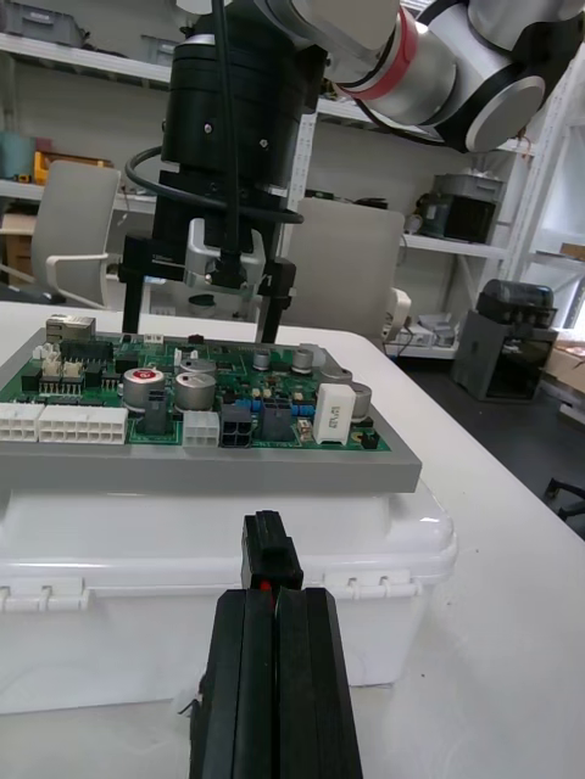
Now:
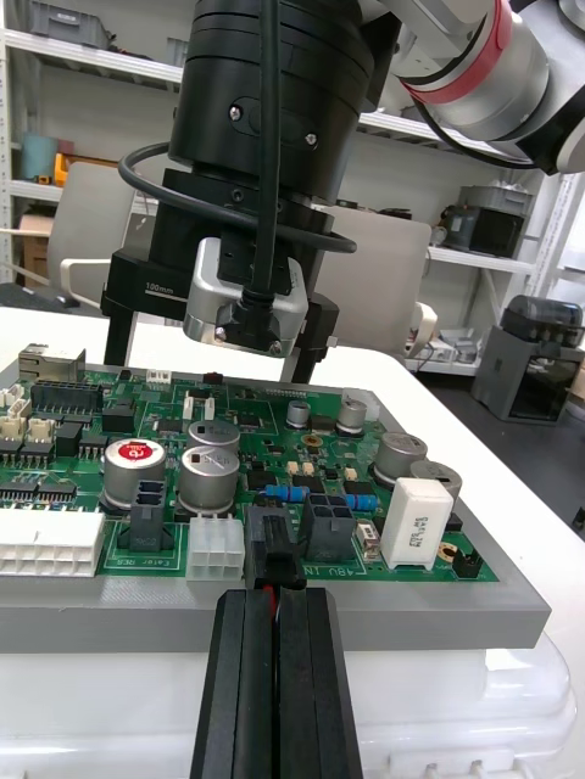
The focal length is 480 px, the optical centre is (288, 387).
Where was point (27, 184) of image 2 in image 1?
[7, 183]
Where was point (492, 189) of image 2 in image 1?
[464, 177]
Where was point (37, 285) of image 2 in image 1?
[21, 283]
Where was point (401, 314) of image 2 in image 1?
[377, 300]
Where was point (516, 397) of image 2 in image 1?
[492, 378]
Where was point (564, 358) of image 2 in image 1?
[537, 338]
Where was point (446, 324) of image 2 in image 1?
[425, 310]
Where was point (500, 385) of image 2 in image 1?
[477, 366]
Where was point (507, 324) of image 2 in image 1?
[482, 307]
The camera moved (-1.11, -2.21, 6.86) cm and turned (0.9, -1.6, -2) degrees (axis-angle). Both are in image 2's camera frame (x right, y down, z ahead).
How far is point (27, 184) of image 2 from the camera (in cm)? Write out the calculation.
In image 1: (7, 183)
Lens distortion: small
With the camera's turn undone = (7, 183) rotated by (-0.9, 1.6, 2) degrees = (33, 186)
Shift in x = 33 − 27 = 6 px, too small to triangulate
Depth ≈ 210.6 cm
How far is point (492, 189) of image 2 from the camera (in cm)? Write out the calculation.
In image 1: (464, 177)
Lens distortion: small
With the camera's turn undone = (464, 177) rotated by (-0.9, 1.6, 2) degrees = (485, 190)
Shift in x = 485 − 492 = -7 px, too small to triangulate
Depth ≈ 246.9 cm
